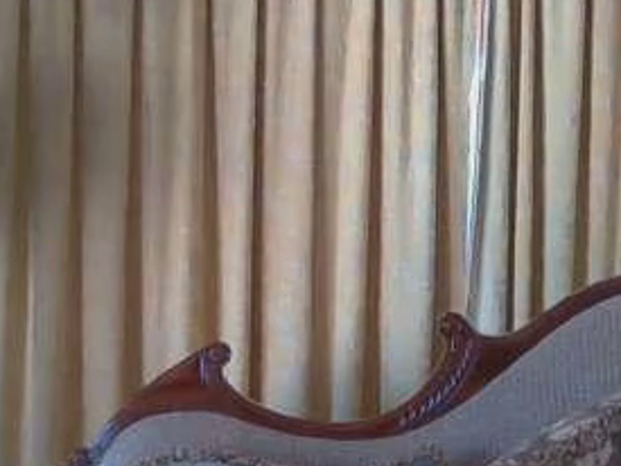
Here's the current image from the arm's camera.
is the spot at (x=436, y=403) nearer to camera compared to the spot at (x=145, y=381)
Answer: yes
distance from camera to the spot at (x=109, y=270)?
Answer: roughly 2.64 metres
What is the true 3D distance from the spot at (x=145, y=381) to the spot at (x=109, y=270)?
Answer: roughly 0.35 metres
If I'm looking through this camera, how far away is the spot at (x=134, y=218)?
Answer: roughly 2.65 metres
What depth would a depth sensor at the camera report for the spot at (x=159, y=179)?
Answer: roughly 2.65 metres
What's the distance to the spot at (x=10, y=59) from the camera position?
Answer: roughly 2.63 metres
